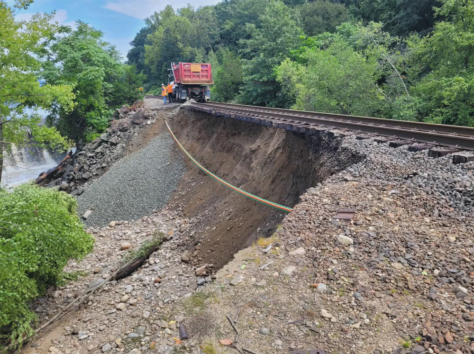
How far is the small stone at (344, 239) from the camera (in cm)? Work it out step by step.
Edge pixels: (336, 237), (353, 242)
Physical span: about 25.1 cm
Span in pixels = sqrt((353 - 336)^2 + (242 - 237)^2) = 18 px
Focal length: about 300 px
Depth = focal length * physical span / span in pixels = 300 * 25.1 / 18 = 418.3 cm
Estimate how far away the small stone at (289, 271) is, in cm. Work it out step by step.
Edge pixels: (282, 270), (294, 270)
Physical span: about 17.2 cm
Span in pixels = 294 - 282 = 12 px
Depth = focal length * physical span / span in pixels = 300 * 17.2 / 12 = 430.0 cm
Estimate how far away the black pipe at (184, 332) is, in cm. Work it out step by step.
Edge pixels: (180, 321), (184, 340)
Physical span: about 22.2 cm
Span in pixels = sqrt((184 - 180)^2 + (340 - 321)^2) = 19 px
Depth = focal length * physical span / span in pixels = 300 * 22.2 / 19 = 350.5 cm
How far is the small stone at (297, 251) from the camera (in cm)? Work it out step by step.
Edge pixels: (289, 254), (304, 248)
Physical span: about 23.3 cm
Span in pixels = sqrt((304 - 289)^2 + (254 - 248)^2) = 16 px
Depth = focal length * physical span / span in pixels = 300 * 23.3 / 16 = 436.9 cm
